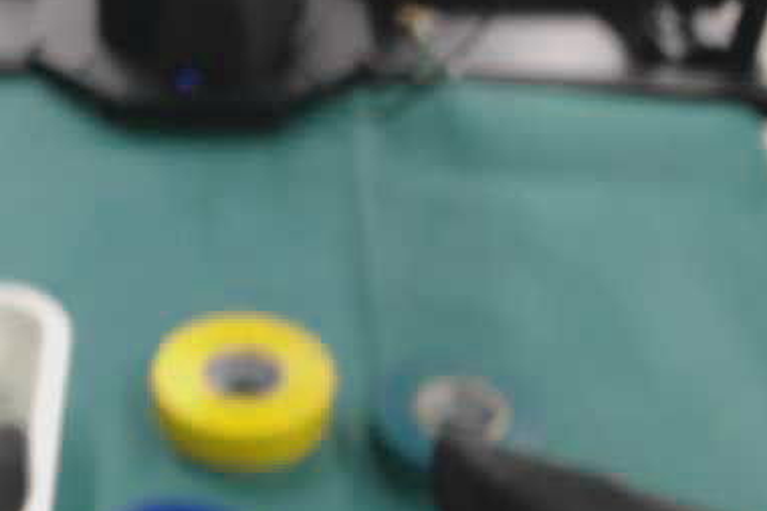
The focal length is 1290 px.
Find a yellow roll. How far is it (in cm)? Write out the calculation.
Pixel: (245, 382)
Endpoints: (154, 392), (334, 392)
Size in the image = 334 − 154 = 180 px
Real size ≈ 7.2 cm
Distance from the camera = focal length × real size / size in the image = 1290 × 7.2 / 180 = 51.6 cm
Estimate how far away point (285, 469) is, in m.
0.514
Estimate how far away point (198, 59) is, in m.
0.731
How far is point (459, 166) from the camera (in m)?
0.708
